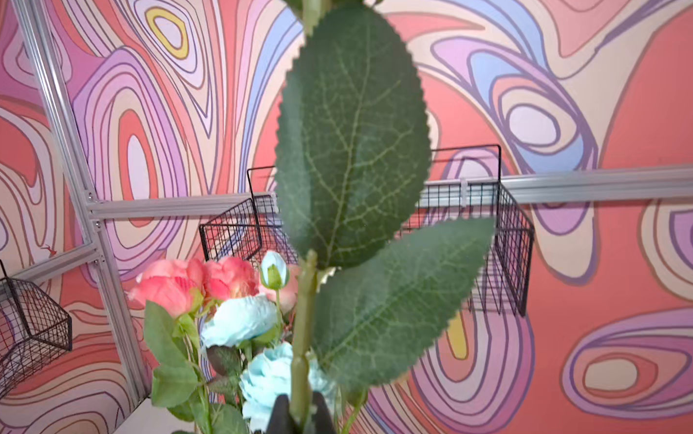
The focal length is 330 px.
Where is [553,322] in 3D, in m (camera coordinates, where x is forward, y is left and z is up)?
(0.533, -0.297, -0.146)

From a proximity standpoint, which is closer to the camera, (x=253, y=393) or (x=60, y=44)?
(x=253, y=393)

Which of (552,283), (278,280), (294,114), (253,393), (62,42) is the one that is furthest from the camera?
(62,42)

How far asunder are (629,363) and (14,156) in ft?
3.49

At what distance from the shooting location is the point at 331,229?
0.261 ft

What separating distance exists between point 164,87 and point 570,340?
77.4 cm

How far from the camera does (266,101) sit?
54.4 cm

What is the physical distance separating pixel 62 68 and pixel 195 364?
2.260 feet

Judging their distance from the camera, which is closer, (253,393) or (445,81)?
(253,393)

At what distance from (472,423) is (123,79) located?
34.38 inches

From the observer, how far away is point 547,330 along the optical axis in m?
0.54

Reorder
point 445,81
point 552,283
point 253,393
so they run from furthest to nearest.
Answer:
point 552,283, point 445,81, point 253,393

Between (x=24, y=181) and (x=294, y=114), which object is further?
(x=24, y=181)

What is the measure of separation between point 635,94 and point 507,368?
38.8 cm

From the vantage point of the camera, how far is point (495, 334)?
1.827ft

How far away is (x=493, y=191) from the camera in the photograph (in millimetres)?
458

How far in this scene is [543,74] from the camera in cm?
46.0

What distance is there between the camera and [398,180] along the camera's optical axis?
82 mm

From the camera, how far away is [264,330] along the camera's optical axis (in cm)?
27.4

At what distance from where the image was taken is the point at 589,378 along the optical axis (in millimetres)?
540

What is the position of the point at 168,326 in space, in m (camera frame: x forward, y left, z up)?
(0.274, 0.163, -0.094)

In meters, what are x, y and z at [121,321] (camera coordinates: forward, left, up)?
(0.720, 0.554, -0.241)

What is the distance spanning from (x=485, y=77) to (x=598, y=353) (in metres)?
0.40
